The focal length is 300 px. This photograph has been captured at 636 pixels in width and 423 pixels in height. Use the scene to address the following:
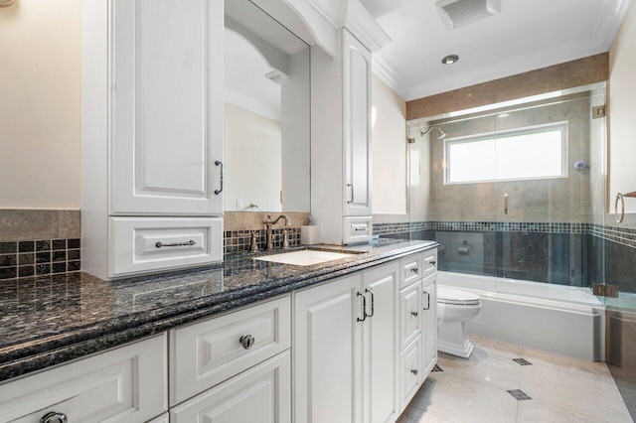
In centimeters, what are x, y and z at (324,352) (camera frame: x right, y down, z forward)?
(2, 52, 109)

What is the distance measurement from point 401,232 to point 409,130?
120cm

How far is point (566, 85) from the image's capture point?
8.73ft

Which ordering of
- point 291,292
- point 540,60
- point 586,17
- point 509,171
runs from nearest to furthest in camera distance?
point 291,292 → point 586,17 → point 540,60 → point 509,171

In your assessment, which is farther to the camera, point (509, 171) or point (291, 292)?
point (509, 171)

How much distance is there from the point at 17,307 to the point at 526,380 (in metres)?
2.70

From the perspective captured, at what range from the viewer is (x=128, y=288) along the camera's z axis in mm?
809

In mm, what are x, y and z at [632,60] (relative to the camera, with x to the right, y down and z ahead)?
(1978, -953, 1879)

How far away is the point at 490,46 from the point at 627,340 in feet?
7.75

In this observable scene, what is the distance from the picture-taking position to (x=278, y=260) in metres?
1.50

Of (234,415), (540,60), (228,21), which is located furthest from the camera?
(540,60)

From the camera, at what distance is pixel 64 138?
0.99m

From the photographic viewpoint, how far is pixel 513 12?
213cm

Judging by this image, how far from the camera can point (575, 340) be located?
2389 millimetres

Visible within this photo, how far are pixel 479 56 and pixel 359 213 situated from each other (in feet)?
6.42

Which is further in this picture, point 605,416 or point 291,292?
point 605,416

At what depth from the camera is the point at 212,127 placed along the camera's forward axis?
3.73 feet

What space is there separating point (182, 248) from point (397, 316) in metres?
1.15

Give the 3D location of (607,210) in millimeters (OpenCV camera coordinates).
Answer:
(2292, -12, 2363)

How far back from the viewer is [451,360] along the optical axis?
2346mm

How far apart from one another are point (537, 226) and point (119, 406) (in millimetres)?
3836

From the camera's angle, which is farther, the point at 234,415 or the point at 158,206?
the point at 158,206

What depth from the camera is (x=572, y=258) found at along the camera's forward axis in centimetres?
301
